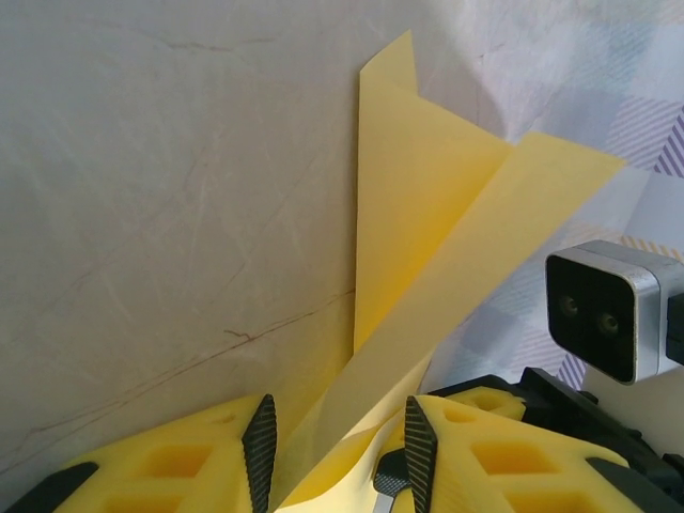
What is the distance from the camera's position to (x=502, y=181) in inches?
3.56

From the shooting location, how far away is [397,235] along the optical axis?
0.323 feet

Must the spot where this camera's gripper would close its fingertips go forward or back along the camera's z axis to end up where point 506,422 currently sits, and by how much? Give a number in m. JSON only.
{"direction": "back", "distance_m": 0.019}

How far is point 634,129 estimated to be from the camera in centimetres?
30.8

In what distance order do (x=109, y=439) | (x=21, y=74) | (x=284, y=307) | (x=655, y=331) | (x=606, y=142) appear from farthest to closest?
(x=606, y=142), (x=655, y=331), (x=284, y=307), (x=109, y=439), (x=21, y=74)

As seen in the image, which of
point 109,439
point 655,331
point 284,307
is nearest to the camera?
point 109,439

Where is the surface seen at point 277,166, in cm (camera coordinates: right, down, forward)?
(-1.0, -1.6, 7.3)

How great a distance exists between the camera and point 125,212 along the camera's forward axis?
5.7 cm

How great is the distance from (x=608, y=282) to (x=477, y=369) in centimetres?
10.8

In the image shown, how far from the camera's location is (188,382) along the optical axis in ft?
0.255

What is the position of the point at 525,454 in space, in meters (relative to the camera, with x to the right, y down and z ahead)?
(0.031, 0.032, 0.067)

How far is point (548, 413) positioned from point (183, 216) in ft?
0.542

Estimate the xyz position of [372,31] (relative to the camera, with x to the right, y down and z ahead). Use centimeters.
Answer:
(0.7, -4.2, 7.8)

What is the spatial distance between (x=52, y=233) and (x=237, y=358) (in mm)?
44

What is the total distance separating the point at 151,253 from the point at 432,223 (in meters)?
0.063

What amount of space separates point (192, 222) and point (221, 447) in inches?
1.42

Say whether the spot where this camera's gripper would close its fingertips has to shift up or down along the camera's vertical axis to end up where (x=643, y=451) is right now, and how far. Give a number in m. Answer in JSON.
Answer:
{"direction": "down", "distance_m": 0.030}

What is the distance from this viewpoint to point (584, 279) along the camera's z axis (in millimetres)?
152

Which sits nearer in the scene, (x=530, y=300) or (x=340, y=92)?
(x=340, y=92)

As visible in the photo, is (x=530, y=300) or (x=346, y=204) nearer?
(x=346, y=204)

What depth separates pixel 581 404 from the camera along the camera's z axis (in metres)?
0.164

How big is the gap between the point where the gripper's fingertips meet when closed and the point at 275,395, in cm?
1.7

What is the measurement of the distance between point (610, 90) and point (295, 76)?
21.8 cm

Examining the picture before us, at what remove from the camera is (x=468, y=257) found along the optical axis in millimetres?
92

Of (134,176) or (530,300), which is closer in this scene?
(134,176)

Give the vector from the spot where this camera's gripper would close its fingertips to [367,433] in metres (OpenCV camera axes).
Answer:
(0.008, 0.017, 0.031)

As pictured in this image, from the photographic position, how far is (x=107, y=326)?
0.201 feet
